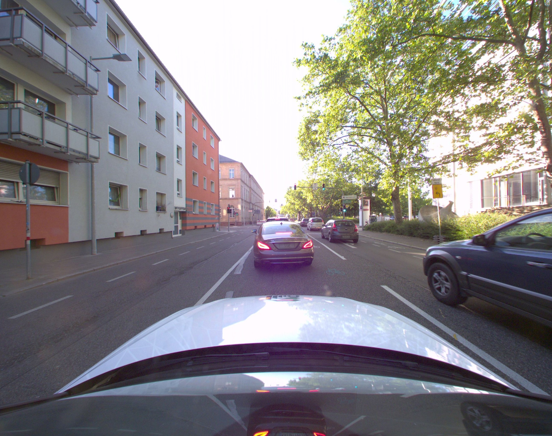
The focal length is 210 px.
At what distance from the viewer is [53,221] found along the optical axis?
304 inches

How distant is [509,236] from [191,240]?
15546 millimetres

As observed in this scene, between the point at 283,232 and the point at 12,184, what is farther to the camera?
the point at 12,184

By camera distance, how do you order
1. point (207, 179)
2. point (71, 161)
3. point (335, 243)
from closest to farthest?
point (71, 161) → point (335, 243) → point (207, 179)

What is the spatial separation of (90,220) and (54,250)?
1714 millimetres

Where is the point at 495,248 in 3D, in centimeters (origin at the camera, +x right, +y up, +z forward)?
(294, -43, 281)

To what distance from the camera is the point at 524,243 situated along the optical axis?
279cm

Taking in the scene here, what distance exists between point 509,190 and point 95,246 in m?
34.1

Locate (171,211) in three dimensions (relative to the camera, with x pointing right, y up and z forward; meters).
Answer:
(-8.29, 0.40, 15.77)

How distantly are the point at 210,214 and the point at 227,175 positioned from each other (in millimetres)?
22276

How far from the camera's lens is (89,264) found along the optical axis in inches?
292

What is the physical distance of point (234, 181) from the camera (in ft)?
147

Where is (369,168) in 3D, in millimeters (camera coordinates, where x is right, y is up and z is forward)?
(8464, 4489, 19559)

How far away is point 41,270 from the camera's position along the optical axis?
6.44 m

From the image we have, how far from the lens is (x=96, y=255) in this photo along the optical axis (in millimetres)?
8914

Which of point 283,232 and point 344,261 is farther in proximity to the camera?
point 344,261

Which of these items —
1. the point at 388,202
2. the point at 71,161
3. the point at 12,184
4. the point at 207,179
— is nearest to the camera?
the point at 12,184

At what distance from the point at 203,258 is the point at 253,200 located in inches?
2107

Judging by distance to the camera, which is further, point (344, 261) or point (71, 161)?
point (71, 161)

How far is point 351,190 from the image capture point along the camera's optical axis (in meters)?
46.7

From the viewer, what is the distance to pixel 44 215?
7403 mm

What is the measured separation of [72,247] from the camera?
8.53 meters

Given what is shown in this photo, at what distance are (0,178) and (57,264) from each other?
10.2 feet
